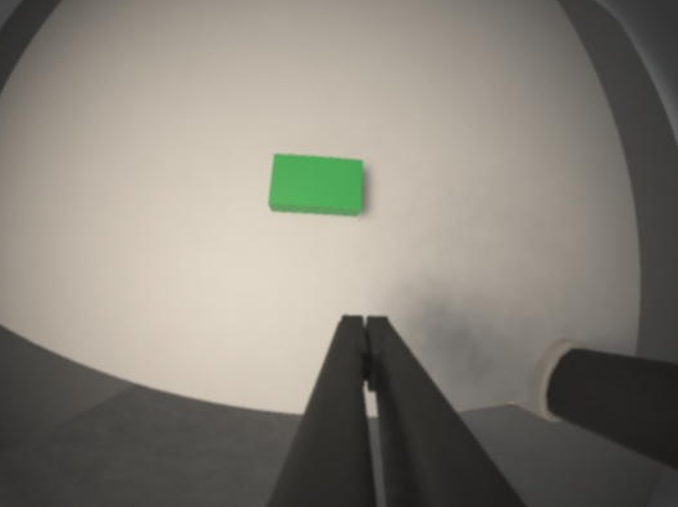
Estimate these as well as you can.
1. up or down in the picture so the gripper points at the block
up
2. Tell me if the block is further right than the fingers. True or false?
false
3. Determine if pixel x=249, y=73 is positioned left of the end effector. True or false?
true
4. Tell me whether pixel x=441, y=215 sits left of the fingers. True or false?
false
5. How far is pixel x=94, y=343 laterally from where the fingertips are? Measure in cm. Round it.
23cm to the left
6. In the image, to point at pixel x=441, y=215, up or down for the end effector?
up
7. To get pixel x=94, y=343 straight ahead of the gripper, up or down in its camera view?
down
8. How far must the jaws travel forward to reach the level of the block? Measure in cm. Round it.
roughly 12cm
